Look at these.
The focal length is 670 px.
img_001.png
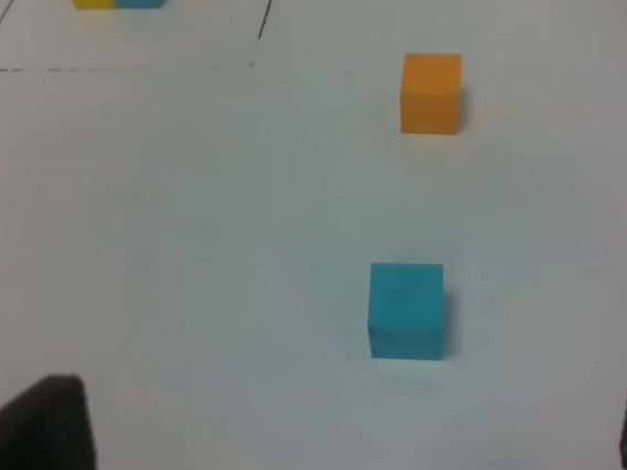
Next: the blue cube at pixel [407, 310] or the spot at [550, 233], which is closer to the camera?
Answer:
The blue cube at pixel [407, 310].
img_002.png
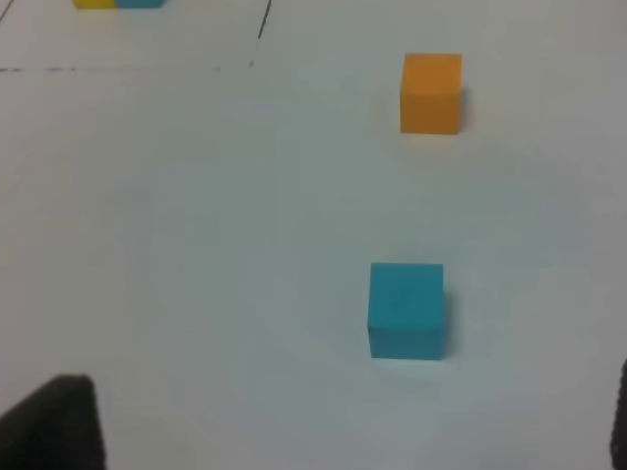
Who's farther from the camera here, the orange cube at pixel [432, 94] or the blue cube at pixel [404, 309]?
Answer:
The orange cube.
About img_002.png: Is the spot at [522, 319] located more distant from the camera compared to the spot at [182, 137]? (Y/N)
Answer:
N.
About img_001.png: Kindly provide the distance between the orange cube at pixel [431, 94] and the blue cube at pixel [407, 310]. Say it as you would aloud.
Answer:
Seventeen centimetres.
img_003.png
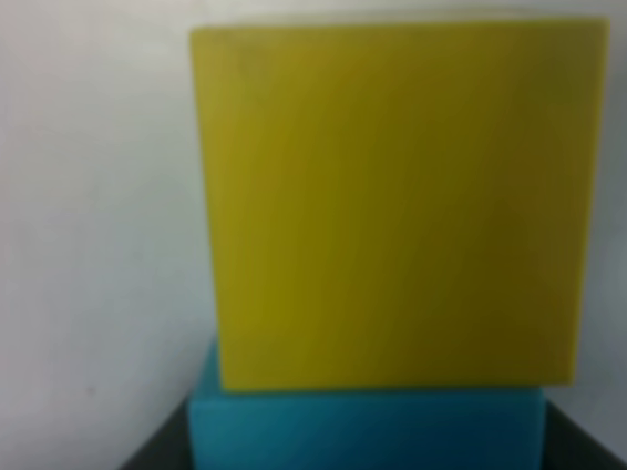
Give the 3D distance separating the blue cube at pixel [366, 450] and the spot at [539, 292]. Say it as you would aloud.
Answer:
Three centimetres.
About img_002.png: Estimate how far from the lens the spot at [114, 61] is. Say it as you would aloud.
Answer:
Fifty-seven centimetres.
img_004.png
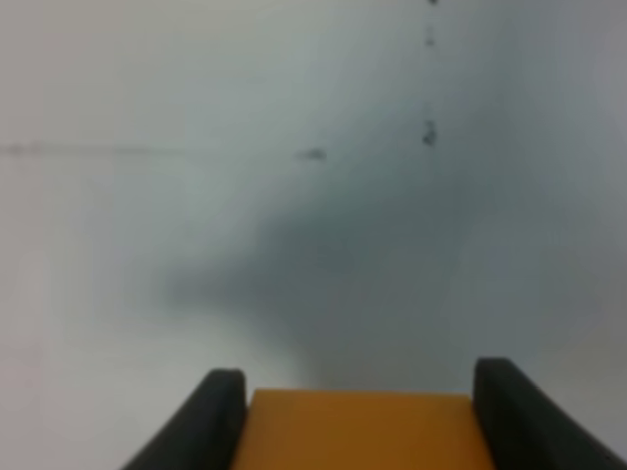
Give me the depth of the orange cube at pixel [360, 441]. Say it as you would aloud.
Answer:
Eleven centimetres.
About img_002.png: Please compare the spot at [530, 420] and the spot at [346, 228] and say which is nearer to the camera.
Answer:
The spot at [530, 420].
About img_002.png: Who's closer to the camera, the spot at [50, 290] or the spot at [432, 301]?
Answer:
The spot at [432, 301].
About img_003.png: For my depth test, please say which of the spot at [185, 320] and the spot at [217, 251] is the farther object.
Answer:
The spot at [185, 320].
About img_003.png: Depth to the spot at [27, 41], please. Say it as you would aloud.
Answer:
Nine centimetres.
